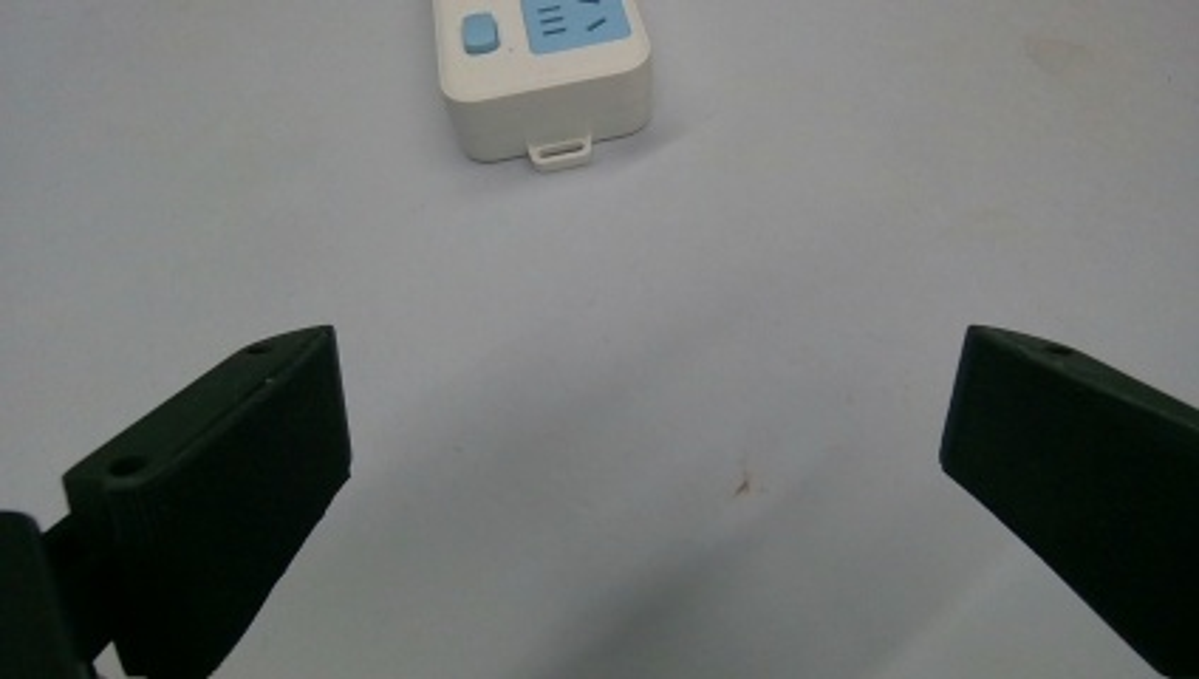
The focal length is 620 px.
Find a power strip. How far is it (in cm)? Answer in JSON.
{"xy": [544, 60], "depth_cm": 19.9}
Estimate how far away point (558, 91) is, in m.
0.20
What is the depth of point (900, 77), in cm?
22.2
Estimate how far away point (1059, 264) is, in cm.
18.1
